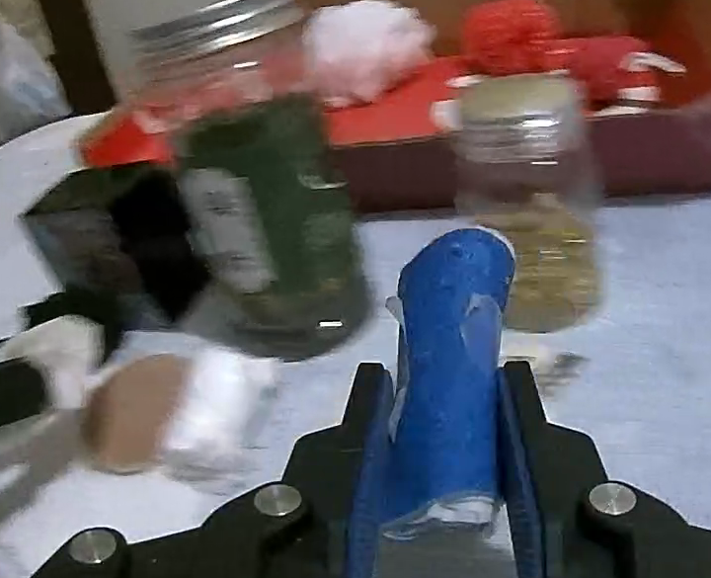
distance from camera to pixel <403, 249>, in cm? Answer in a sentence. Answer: Pixel <403, 249> is at a depth of 25.8 centimetres.
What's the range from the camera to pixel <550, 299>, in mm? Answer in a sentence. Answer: Relative to the camera, pixel <550, 299> sits at a depth of 190 millimetres.
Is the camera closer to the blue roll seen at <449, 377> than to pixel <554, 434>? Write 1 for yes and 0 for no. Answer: 0
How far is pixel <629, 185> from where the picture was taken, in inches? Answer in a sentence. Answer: Relative to the camera, pixel <629, 185> sits at a depth of 9.2 inches.
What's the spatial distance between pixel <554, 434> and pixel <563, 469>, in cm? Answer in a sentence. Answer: Measured point to point, pixel <554, 434> and pixel <563, 469> are 0.9 centimetres apart.
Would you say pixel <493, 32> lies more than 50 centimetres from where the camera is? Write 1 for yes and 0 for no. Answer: 0
